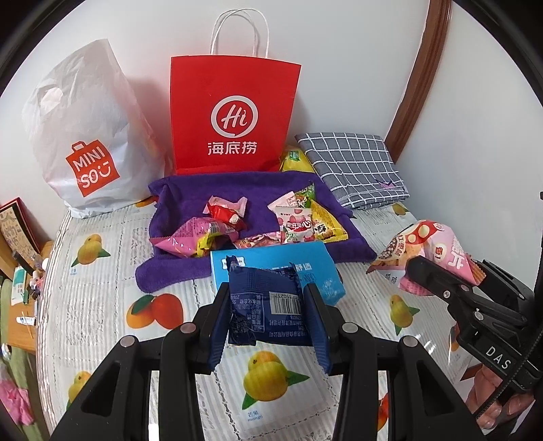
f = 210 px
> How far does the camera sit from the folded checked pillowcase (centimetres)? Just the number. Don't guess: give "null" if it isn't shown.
51.0
